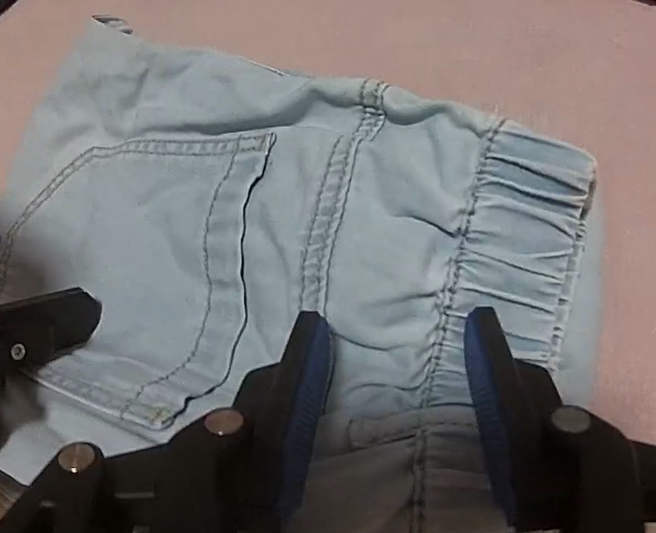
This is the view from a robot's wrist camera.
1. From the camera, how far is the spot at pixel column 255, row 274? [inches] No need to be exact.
The depth of the spot at pixel column 255, row 274 is 5 inches.
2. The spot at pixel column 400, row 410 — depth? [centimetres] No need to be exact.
The spot at pixel column 400, row 410 is at a depth of 11 centimetres.
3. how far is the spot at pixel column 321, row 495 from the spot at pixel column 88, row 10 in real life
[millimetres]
A string stretched from the spot at pixel column 88, row 10 to the spot at pixel column 321, row 495 would measure 361 millimetres.
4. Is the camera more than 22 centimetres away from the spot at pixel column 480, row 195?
No.
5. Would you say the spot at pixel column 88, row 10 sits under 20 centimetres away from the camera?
No.
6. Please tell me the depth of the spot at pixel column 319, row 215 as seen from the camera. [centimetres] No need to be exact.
The spot at pixel column 319, row 215 lies at roughly 14 centimetres from the camera.
